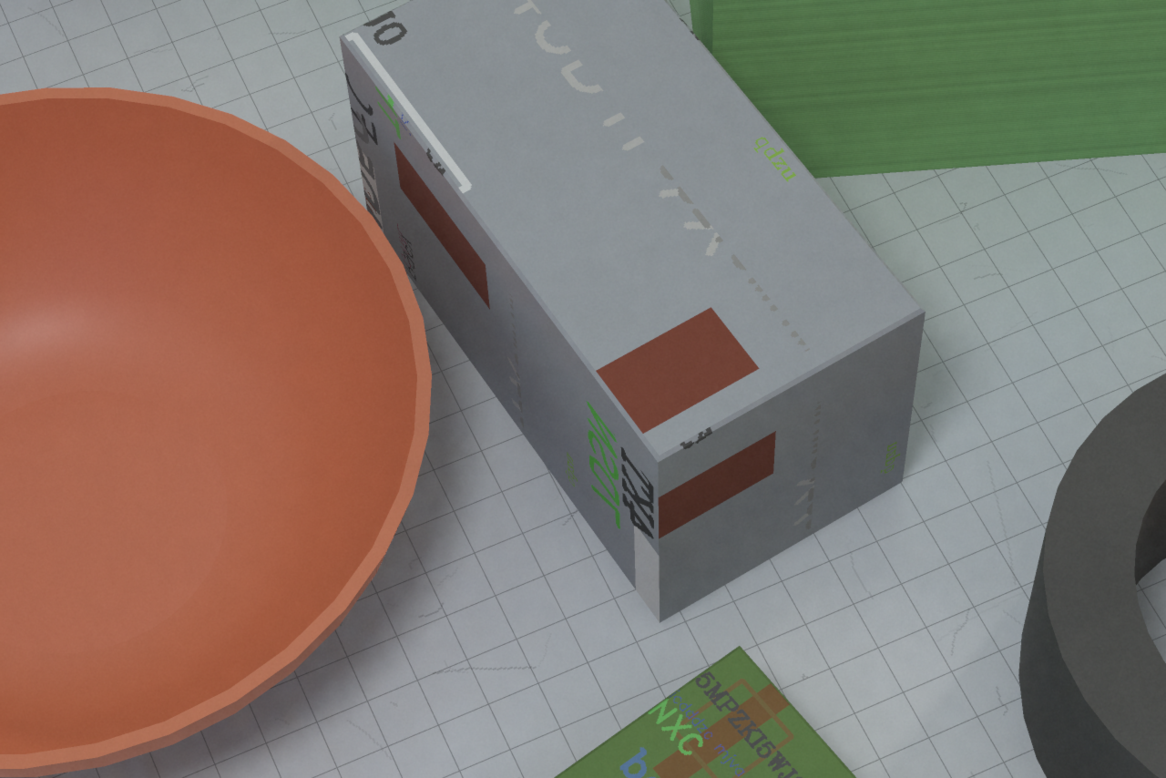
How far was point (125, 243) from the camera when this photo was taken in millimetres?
657

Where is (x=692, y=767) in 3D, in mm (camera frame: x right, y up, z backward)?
(22, -76, -580)

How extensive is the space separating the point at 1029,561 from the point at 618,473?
0.099m

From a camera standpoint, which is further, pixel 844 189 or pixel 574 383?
pixel 844 189

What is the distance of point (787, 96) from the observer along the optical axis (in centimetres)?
65.8

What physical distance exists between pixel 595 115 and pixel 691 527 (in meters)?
0.089

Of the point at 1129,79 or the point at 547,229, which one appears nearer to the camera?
the point at 547,229

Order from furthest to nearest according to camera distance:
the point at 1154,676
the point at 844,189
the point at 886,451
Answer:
the point at 844,189 > the point at 886,451 > the point at 1154,676

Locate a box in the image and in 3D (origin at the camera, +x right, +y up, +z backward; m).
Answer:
[637,276], at (0.011, 0.023, -0.588)

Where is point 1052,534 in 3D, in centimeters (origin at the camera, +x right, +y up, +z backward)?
(9.4, -2.9, -58.1)

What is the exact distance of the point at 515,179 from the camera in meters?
0.601

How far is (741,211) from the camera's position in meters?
0.596

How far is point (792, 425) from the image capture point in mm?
588

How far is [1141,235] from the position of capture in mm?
676

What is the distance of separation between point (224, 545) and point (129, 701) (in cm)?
4.4

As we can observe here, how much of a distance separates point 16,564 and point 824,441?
0.588ft

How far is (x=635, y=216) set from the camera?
596mm

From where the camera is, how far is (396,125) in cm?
61.7
